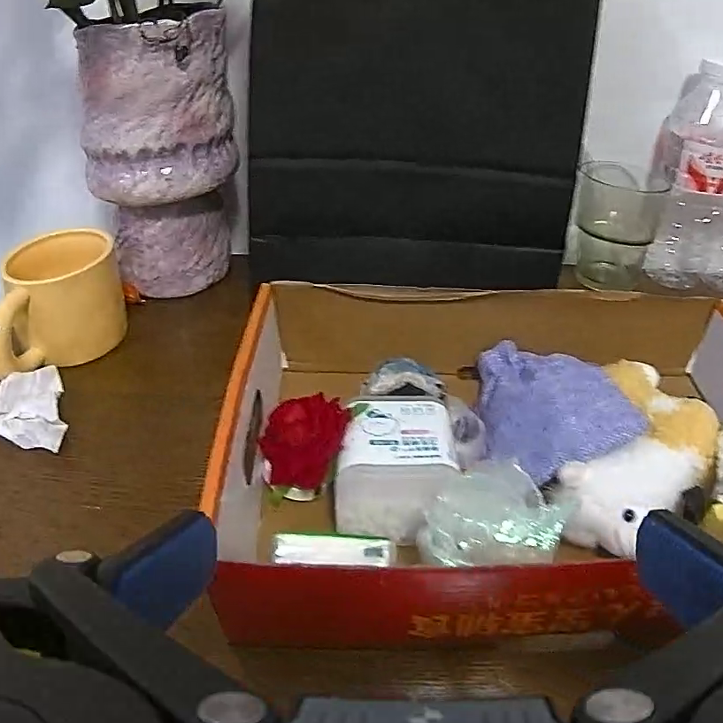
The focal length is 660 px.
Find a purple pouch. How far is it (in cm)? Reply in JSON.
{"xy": [556, 410], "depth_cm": 37.8}
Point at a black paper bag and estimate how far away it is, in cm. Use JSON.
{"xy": [423, 58], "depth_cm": 45.3}
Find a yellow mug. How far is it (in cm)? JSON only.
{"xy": [65, 306], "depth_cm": 43.7}
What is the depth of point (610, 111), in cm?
59.2
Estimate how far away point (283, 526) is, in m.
0.356
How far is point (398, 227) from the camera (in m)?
0.524
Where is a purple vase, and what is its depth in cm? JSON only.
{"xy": [157, 106], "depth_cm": 44.9}
